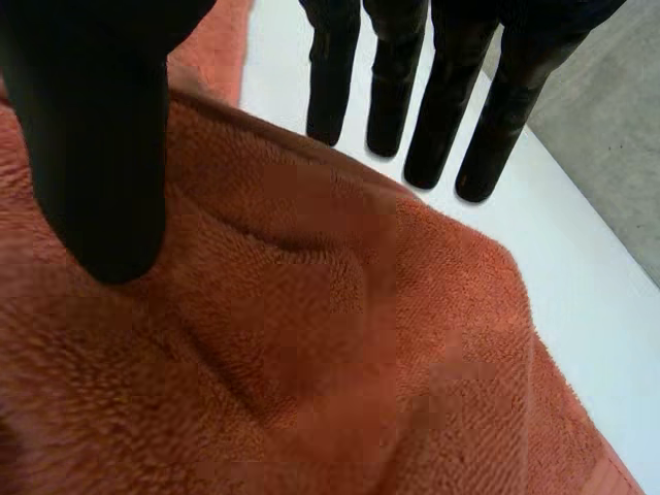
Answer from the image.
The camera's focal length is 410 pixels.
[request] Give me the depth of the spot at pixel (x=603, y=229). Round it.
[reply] about 20 in
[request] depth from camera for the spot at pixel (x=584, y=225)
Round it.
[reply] about 18 in
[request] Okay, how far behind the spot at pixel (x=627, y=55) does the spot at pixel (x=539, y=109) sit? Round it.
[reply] about 3 in
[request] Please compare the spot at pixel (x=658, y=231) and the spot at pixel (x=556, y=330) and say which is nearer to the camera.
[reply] the spot at pixel (x=556, y=330)
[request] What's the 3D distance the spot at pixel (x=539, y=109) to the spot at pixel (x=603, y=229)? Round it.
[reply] about 8 in
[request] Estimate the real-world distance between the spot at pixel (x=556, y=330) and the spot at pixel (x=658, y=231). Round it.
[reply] about 11 in
